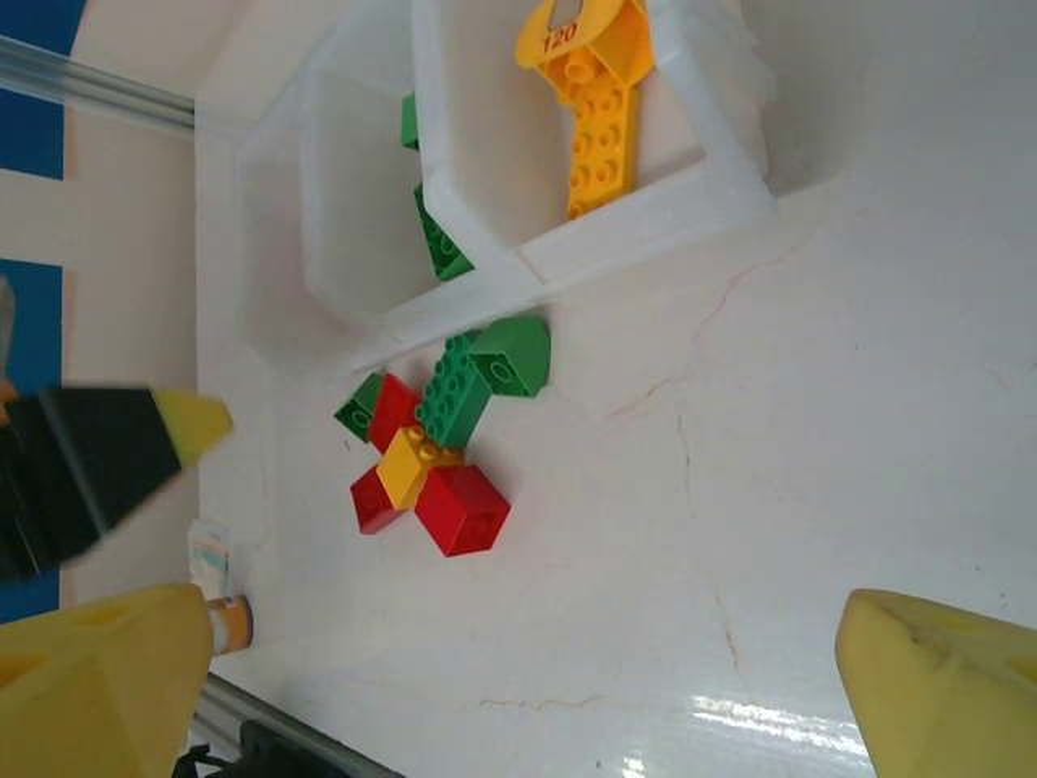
The vertical direction in the picture that takes the red lego @ (462, 511) to the green brick @ (509, 355) is up.
The translation of the red lego @ (462, 511) that puts it where the yellow lego @ (412, 454) is, in camera coordinates, is 0.031 m to the left, 0.026 m up and 0.033 m forward.
